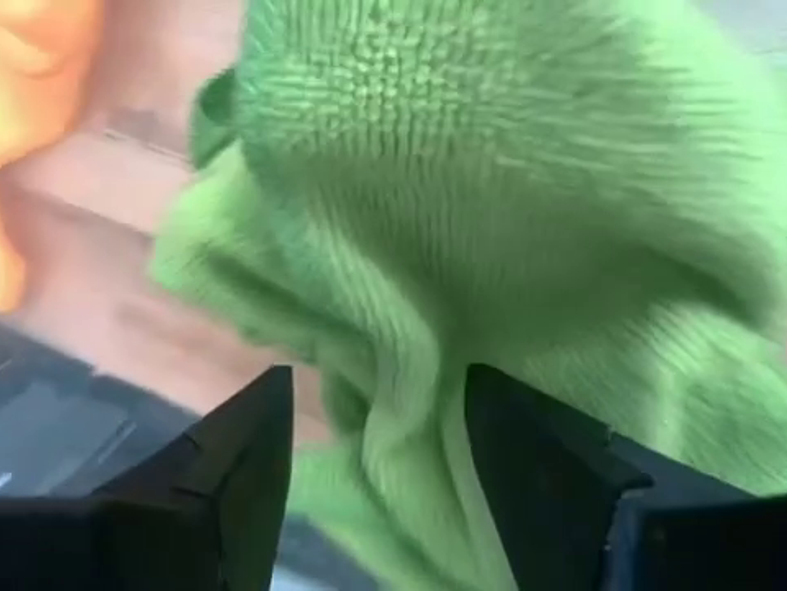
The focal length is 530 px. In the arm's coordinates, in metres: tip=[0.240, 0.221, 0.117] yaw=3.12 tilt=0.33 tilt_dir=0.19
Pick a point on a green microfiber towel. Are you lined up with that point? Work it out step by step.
Green microfiber towel: pixel (474, 181)
Going straight down, the gripper lands at: (387, 386)
Offset right in the image ≈ 0.013 m
Offset up in the image ≈ 0.042 m
Image right, in the arm's axes = (cos(yaw), sin(yaw)) = (cos(3.12), sin(3.12)) = (-1.000, 0.022)
Image up, in the arm's axes = (-sin(yaw), cos(yaw)) = (-0.022, -1.000)
Move = offset right × image right + offset up × image up = 0.013 × (-1.000, 0.022) + 0.042 × (-0.022, -1.000) = (-0.014, -0.042) m
Target = tip + move = (0.240, 0.221) + (-0.014, -0.042) = (0.226, 0.179) m
Distance to move = √((-0.014)² + (-0.042)²) = 0.044 m
Lined up (within 0.02 m)? 0.044 ≥ 0.02, so no
